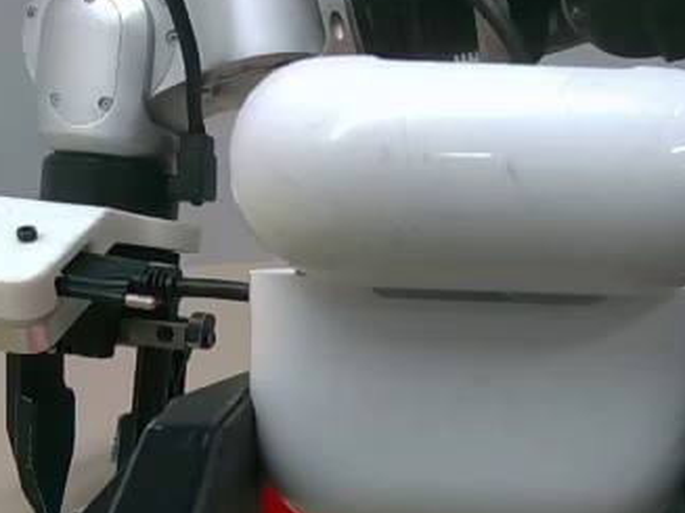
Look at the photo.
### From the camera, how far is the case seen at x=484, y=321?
3.3 inches

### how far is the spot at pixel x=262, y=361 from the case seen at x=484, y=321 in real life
1.0 inches

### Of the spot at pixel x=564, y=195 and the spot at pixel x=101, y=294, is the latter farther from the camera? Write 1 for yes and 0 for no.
1

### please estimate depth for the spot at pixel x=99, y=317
10.5 inches

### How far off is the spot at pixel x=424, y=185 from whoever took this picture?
2.9 inches

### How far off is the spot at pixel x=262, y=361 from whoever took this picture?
3.5 inches

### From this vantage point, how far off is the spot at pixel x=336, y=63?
3.1 inches

